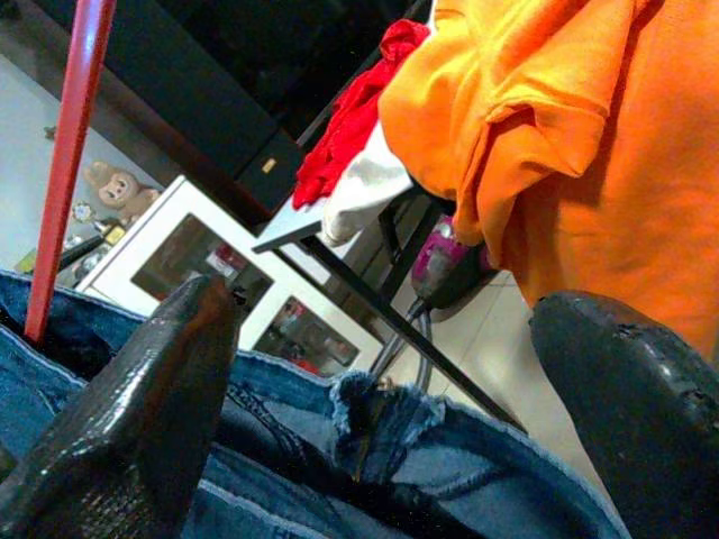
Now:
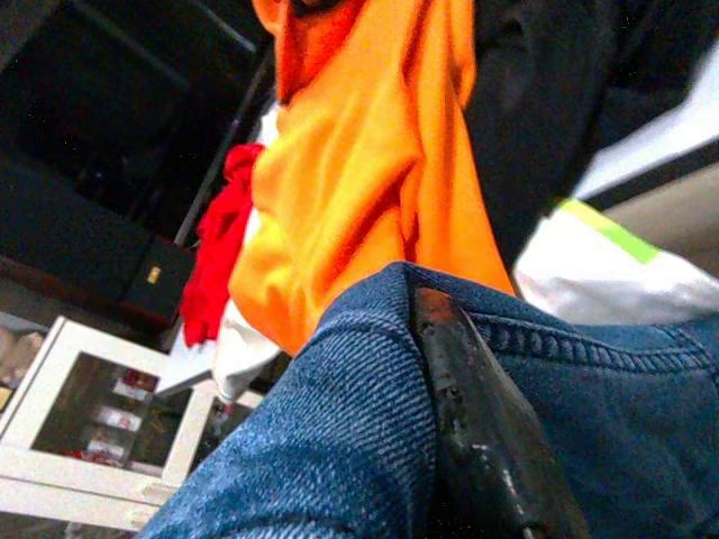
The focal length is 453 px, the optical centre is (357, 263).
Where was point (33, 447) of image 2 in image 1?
[133, 279]
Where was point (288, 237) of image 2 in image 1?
[479, 19]
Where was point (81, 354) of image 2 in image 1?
[189, 214]
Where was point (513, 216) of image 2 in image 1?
out of view
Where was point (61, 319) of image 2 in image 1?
[181, 177]
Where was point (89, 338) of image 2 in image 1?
[199, 203]
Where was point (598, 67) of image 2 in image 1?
out of view
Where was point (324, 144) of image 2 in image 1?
out of view
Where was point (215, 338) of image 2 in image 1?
[329, 193]
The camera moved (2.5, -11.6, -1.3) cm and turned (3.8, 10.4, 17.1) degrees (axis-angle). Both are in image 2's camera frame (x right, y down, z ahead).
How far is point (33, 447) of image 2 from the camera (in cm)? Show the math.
Same point in image 1: (133, 279)
Lens distortion: small
With the camera's turn undone = (133, 279) rotated by (-3.8, -10.4, -17.1) degrees = (39, 399)
Shift in y = 399 - 447 = -48 px
Pixels from centre = 399 - 263 = 136 px
Depth = (focal length * move down - pixels from centre * move ahead) / shift = (453 * (-11.6) - 136 * (-1.3)) / (-48) = (-5254.8 - (-176.8)) / (-48) = -5078 / (-48) = 105.8 cm
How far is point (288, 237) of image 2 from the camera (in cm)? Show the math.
Same point in image 1: (479, 19)
Lens distortion: small
With the camera's turn undone = (479, 19) rotated by (-3.8, -10.4, -17.1) degrees = (325, 48)
Shift in y = 48 - 237 = -189 px
Pixels from centre = 48 - 263 = -215 px
Depth = (focal length * move down - pixels from centre * move ahead) / shift = (453 * (-11.6) - (-215) * (-1.3)) / (-189) = (-5254.8 - 279.5) / (-189) = -5534.3 / (-189) = 29.3 cm
